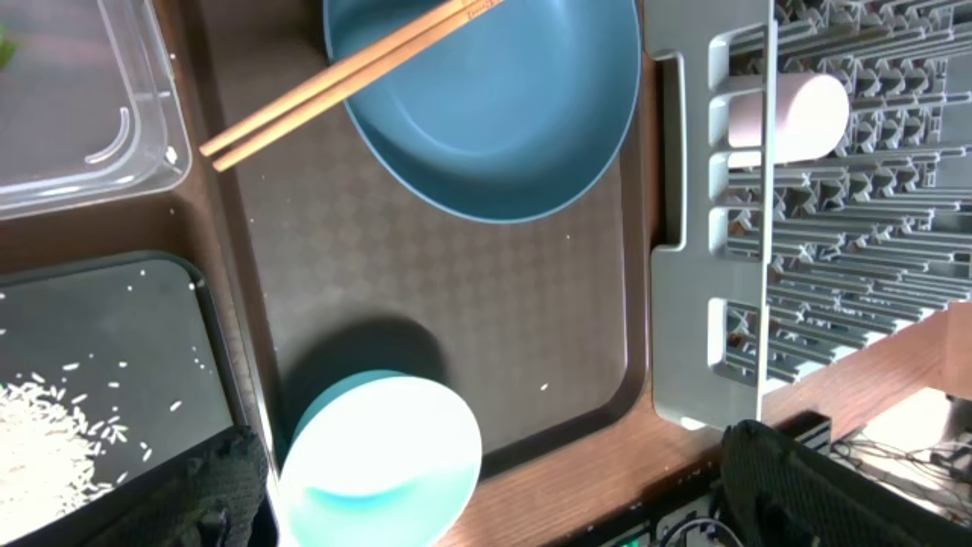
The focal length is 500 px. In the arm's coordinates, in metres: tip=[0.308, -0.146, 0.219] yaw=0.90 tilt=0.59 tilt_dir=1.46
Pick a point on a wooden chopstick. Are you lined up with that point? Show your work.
Wooden chopstick: at (353, 84)
Going straight down, the gripper lands at: (298, 278)
Gap right in the picture ≈ 0.019 m
Gap up in the picture ≈ 0.101 m
Picture right, in the arm's axes = (cos(yaw), sin(yaw)) = (cos(0.90), sin(0.90)) = (0.622, 0.783)
Picture up, in the arm's axes = (-sin(yaw), cos(yaw)) = (-0.783, 0.622)
Move = gap right · picture right + gap up · picture up = 0.019 · (0.622, 0.783) + 0.101 · (-0.783, 0.622) = (-0.067, 0.078) m
Target = tip + move = (0.308, -0.146) + (-0.067, 0.078) = (0.241, -0.068) m
Length of the move = √((-0.067)² + 0.078²) = 0.103 m
Lined up (within 0.02 m)? 0.103 ≥ 0.02, so no
